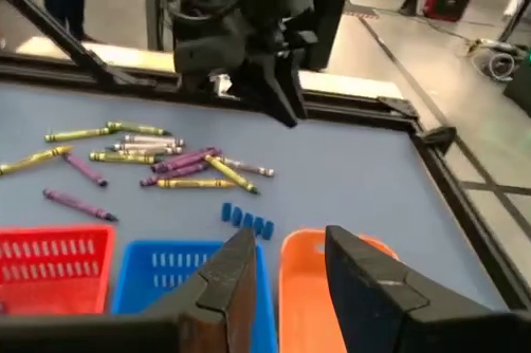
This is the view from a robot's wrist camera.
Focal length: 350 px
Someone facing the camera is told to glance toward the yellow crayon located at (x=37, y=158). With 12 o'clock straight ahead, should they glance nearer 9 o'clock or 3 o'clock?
3 o'clock
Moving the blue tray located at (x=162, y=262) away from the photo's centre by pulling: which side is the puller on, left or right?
left
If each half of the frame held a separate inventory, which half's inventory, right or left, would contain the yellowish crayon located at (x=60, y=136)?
left
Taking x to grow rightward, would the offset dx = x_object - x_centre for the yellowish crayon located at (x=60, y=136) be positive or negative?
negative
